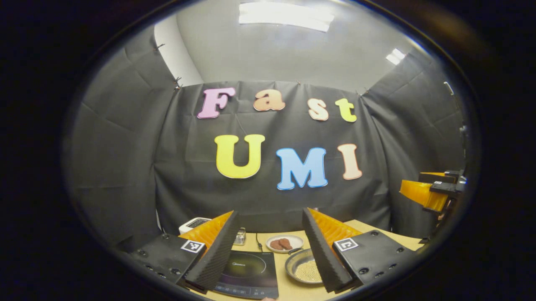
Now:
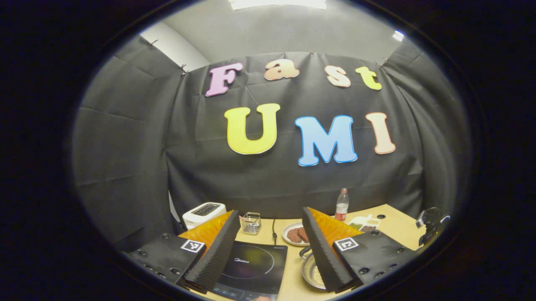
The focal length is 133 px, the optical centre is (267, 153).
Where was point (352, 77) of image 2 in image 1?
[331, 110]
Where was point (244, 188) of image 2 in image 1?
[229, 207]
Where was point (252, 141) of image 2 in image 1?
[238, 167]
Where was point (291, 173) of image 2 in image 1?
[270, 195]
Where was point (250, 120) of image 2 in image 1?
[237, 147]
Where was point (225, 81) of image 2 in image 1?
[217, 105]
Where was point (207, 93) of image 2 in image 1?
[198, 115]
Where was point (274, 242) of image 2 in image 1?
[260, 250]
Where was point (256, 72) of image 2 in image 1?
[246, 101]
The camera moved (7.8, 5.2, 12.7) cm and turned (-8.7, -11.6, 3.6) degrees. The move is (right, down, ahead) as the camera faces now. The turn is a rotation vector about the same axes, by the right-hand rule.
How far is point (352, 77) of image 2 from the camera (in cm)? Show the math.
In image 1: (331, 110)
Lens distortion: too large to triangulate
Estimated depth ≈ 71.6 cm
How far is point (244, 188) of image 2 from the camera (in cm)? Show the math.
In image 1: (229, 207)
Lens distortion: too large to triangulate
Estimated depth ≈ 75.9 cm
